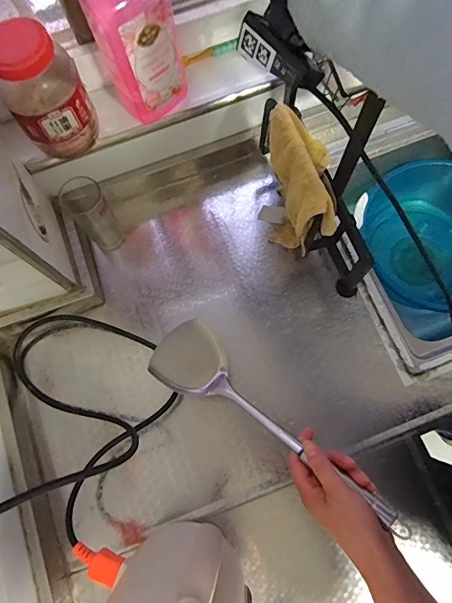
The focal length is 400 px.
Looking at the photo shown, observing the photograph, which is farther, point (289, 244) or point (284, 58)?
point (289, 244)

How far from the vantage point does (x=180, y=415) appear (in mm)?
819

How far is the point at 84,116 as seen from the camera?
0.53 m

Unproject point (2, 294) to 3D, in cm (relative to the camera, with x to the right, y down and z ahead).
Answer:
(-31.7, -1.0, 56.9)

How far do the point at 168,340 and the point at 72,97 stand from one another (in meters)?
0.33

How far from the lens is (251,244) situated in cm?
93.7

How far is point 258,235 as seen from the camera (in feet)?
3.07

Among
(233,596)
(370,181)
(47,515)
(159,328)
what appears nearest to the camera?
(233,596)

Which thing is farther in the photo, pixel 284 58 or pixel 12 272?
pixel 12 272

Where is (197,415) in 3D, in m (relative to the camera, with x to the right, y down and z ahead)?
(-0.059, 0.236, 0.834)

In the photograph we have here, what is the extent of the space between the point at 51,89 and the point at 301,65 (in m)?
0.35

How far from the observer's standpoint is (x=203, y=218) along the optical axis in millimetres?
961

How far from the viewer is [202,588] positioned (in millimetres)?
321

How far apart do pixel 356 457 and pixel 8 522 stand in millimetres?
477

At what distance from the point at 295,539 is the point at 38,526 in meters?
0.36

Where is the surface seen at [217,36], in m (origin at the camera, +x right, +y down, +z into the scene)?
(-0.014, -0.440, 0.663)

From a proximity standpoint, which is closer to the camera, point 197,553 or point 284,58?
point 284,58

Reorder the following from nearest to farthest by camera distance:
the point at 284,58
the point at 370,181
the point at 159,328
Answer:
the point at 284,58, the point at 370,181, the point at 159,328

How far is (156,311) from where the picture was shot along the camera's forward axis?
3.090 feet

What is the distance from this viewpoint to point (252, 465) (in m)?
0.82

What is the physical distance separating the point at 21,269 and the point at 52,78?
0.796 feet

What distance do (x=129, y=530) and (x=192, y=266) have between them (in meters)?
0.56

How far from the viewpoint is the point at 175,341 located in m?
0.54
